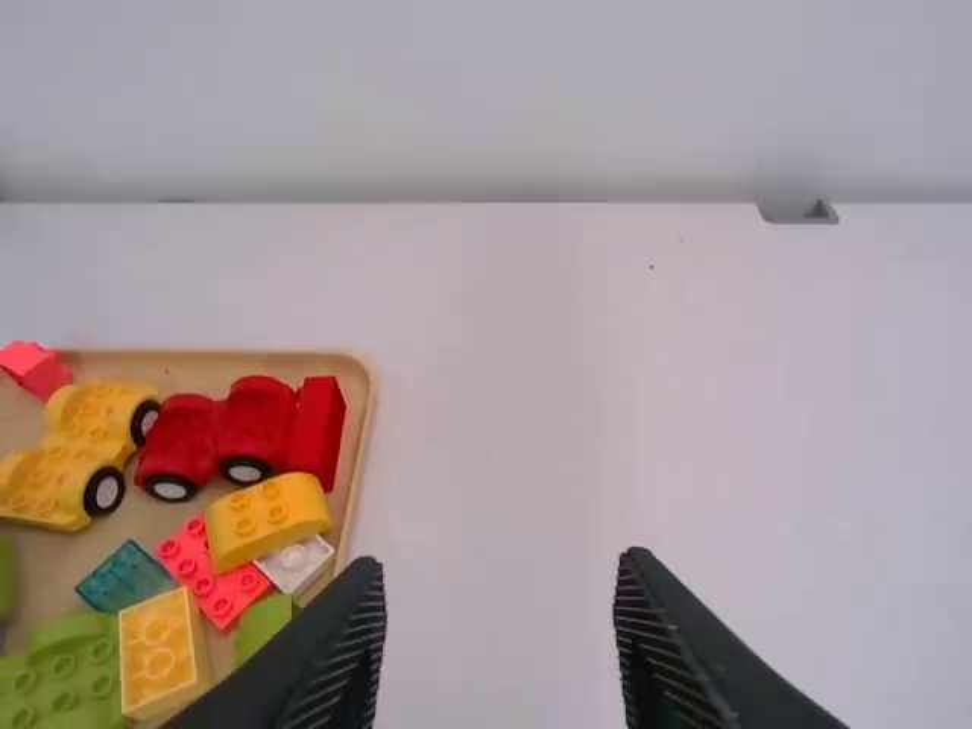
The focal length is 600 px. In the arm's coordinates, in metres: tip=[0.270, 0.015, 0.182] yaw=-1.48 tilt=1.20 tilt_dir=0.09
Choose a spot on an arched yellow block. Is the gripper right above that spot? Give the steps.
Arched yellow block: pixel (269, 521)
Where the gripper would land: below the image
Gap right in the image: about -0.121 m
Gap up in the image: about 0.109 m
Image right, in the arm's axes = (cos(yaw), sin(yaw)) = (cos(-1.48), sin(-1.48)) = (0.091, -0.996)
Image up, in the arm's axes = (-sin(yaw), cos(yaw)) = (0.996, 0.091)
Move = gap right * image right + gap up * image up = -0.121 * (0.091, -0.996) + 0.109 * (0.996, 0.091) = (0.098, 0.130) m
Target = tip + move = (0.270, 0.015) + (0.098, 0.130) = (0.368, 0.145) m
Length of the move = sqrt(0.098^2 + 0.130^2) = 0.163 m
Lined up (within 0.02 m)? 0.163 >= 0.02, so no
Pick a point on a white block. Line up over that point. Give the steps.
White block: pixel (296, 564)
Where the gripper would land: below the image
Gap right in the image: about -0.111 m
Gap up in the image: about 0.097 m
Image right, in the arm's axes = (cos(yaw), sin(yaw)) = (cos(-1.48), sin(-1.48)) = (0.091, -0.996)
Image up, in the arm's axes = (-sin(yaw), cos(yaw)) = (0.996, 0.091)
Move = gap right * image right + gap up * image up = -0.111 * (0.091, -0.996) + 0.097 * (0.996, 0.091) = (0.087, 0.119) m
Target = tip + move = (0.270, 0.015) + (0.087, 0.119) = (0.357, 0.134) m
Length of the move = sqrt(0.087^2 + 0.119^2) = 0.147 m
Lined up already (within 0.02 m)? 0.147 >= 0.02, so no
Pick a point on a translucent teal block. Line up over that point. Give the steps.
Translucent teal block: pixel (126, 577)
Where the gripper would land: below the image
Gap right in the image: about -0.189 m
Gap up in the image: about 0.084 m
Image right, in the arm's axes = (cos(yaw), sin(yaw)) = (cos(-1.48), sin(-1.48)) = (0.091, -0.996)
Image up, in the arm's axes = (-sin(yaw), cos(yaw)) = (0.996, 0.091)
Move = gap right * image right + gap up * image up = -0.189 * (0.091, -0.996) + 0.084 * (0.996, 0.091) = (0.066, 0.196) m
Target = tip + move = (0.270, 0.015) + (0.066, 0.196) = (0.336, 0.211) m
Length of the move = sqrt(0.066^2 + 0.196^2) = 0.207 m
Lined up already (within 0.02 m)? 0.207 >= 0.02, so no
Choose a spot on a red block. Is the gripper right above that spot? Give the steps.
Red block: pixel (316, 430)
Where the gripper would land: below the image
Gap right in the image: about -0.109 m
Gap up in the image: about 0.169 m
Image right, in the arm's axes = (cos(yaw), sin(yaw)) = (cos(-1.48), sin(-1.48)) = (0.091, -0.996)
Image up, in the arm's axes = (-sin(yaw), cos(yaw)) = (0.996, 0.091)
Move = gap right * image right + gap up * image up = -0.109 * (0.091, -0.996) + 0.169 * (0.996, 0.091) = (0.158, 0.124) m
Target = tip + move = (0.270, 0.015) + (0.158, 0.124) = (0.428, 0.139) m
Length of the move = sqrt(0.158^2 + 0.124^2) = 0.201 m
Lined up (within 0.02 m)? 0.201 >= 0.02, so no
